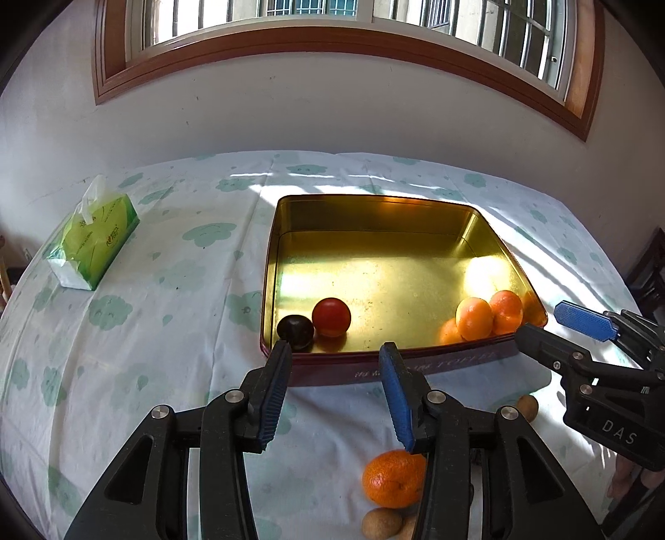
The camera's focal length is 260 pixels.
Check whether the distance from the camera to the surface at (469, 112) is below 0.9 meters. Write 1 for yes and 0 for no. 1
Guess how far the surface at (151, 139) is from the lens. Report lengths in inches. 19.5 inches or so.
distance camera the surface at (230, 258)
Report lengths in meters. 0.254 meters, roughly.
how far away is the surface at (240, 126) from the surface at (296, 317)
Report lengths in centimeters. Somewhere around 55.7 centimeters.
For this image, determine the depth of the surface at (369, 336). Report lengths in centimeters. It's about 20.6 centimeters away.
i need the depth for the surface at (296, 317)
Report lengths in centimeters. 18.8 centimeters, roughly.
